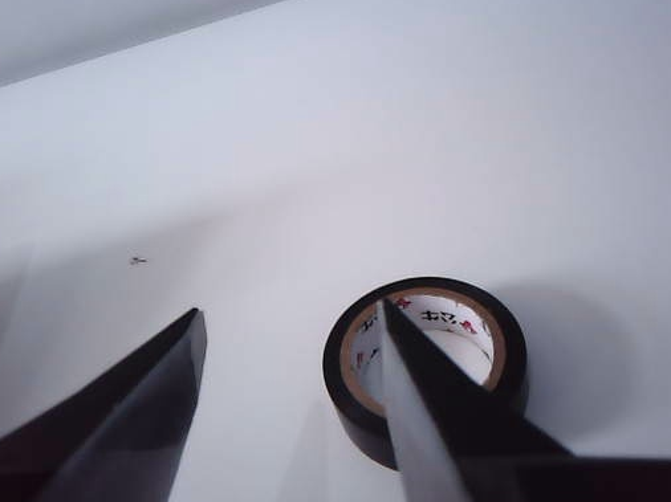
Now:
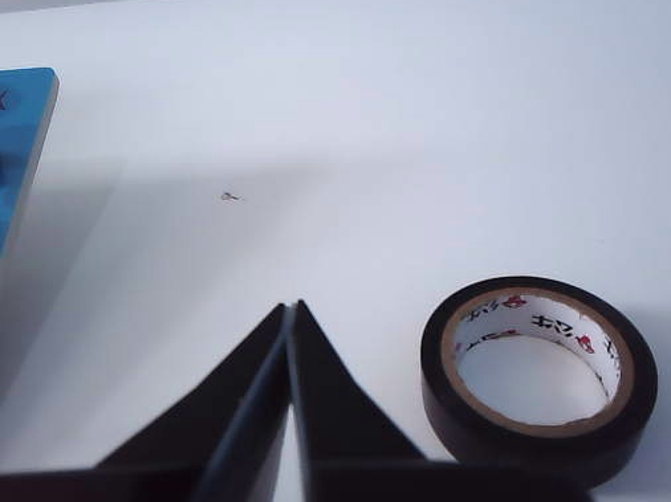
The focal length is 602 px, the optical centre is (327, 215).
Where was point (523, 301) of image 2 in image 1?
[407, 302]
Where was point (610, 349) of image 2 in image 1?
[485, 327]
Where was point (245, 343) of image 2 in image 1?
on the gripper
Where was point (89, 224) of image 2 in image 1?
[5, 318]
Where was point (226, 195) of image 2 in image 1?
[134, 260]
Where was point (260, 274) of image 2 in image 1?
hidden
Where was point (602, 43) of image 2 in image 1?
[459, 39]
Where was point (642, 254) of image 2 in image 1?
[512, 232]
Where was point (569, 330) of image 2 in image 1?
[453, 318]
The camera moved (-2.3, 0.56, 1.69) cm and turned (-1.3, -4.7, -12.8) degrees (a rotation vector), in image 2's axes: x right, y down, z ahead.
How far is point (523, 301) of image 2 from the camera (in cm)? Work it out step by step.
Match in image 1: (407, 302)
Lens distortion: small
Corrected for the turn = (407, 302) rotated by (1.3, 4.7, 12.8) degrees = (437, 310)
Shift in x = 437 - 523 = -86 px
Pixels from centre = 437 - 327 = 110 px
Depth = (focal length · move right - pixels from centre · move ahead) / shift = (602 · (-2.3) - 110 · 1.69) / (-86) = (-1384.6 - 185.9) / (-86) = -1570.5 / (-86) = 18.3 cm
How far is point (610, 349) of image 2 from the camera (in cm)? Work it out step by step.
Match in image 1: (485, 327)
Lens distortion: small
Corrected for the turn = (485, 327) rotated by (1.3, 4.7, 12.8) degrees = (510, 354)
Shift in x = 510 - 610 = -100 px
Pixels from centre = 510 - 327 = 183 px
Depth = (focal length · move right - pixels from centre · move ahead) / shift = (602 · (-2.3) - 183 · 1.69) / (-100) = (-1384.6 - 309.27) / (-100) = -1693.87 / (-100) = 16.9 cm
